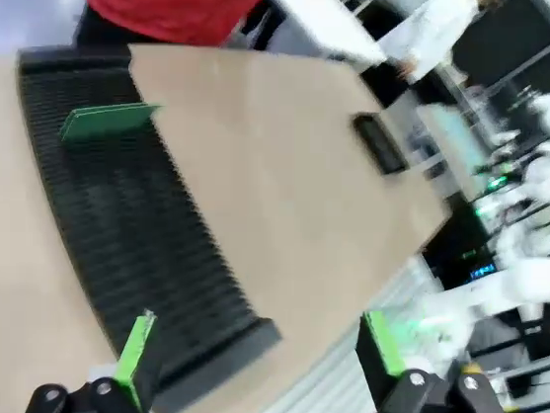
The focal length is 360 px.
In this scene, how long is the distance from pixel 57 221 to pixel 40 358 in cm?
14.6

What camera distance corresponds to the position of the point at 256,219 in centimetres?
54.5

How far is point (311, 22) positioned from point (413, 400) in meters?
1.321

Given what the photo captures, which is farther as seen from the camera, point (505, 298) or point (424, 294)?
point (424, 294)

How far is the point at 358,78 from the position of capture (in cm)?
112.8

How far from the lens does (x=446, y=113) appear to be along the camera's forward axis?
2370 millimetres

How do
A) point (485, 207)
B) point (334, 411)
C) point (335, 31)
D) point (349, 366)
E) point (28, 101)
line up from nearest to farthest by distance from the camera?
point (28, 101), point (334, 411), point (349, 366), point (335, 31), point (485, 207)

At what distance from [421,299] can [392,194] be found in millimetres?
333

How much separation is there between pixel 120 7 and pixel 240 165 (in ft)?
1.493

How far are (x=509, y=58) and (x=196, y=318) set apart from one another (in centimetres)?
497.6

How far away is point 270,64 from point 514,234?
2071 millimetres

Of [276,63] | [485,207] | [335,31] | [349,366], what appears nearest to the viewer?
[349,366]

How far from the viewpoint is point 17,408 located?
0.774 feet

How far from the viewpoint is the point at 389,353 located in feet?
0.355

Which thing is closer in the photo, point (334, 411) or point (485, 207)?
point (334, 411)

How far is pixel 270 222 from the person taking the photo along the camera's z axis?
560 millimetres

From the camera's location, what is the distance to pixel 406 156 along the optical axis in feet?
3.427

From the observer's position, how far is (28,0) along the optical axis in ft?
4.442

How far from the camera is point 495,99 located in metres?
3.969

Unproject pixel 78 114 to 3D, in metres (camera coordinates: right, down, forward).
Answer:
(-0.214, -0.104, 0.343)

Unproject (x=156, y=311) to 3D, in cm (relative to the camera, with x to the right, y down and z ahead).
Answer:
(-12.6, 11.2, 35.7)

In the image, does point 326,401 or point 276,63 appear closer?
point 326,401

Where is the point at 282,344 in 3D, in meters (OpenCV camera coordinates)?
(0.012, 0.188, 0.466)
